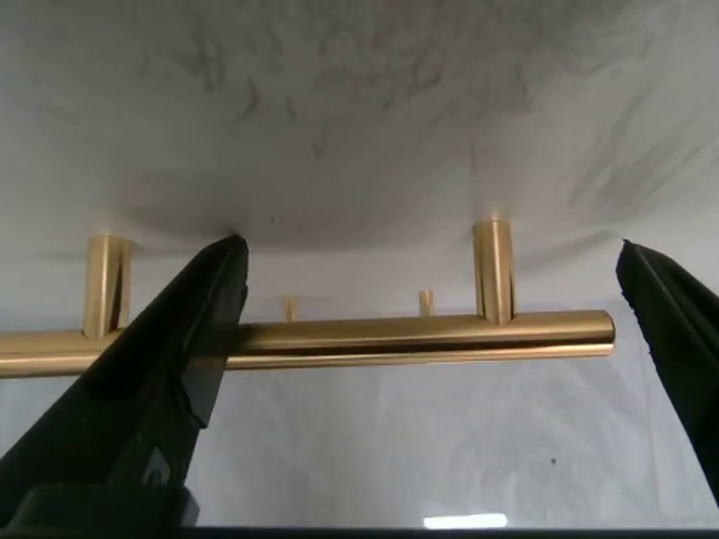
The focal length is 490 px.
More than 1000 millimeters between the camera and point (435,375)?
no

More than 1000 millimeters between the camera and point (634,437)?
no

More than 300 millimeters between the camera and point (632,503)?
yes

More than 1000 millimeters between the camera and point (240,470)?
no

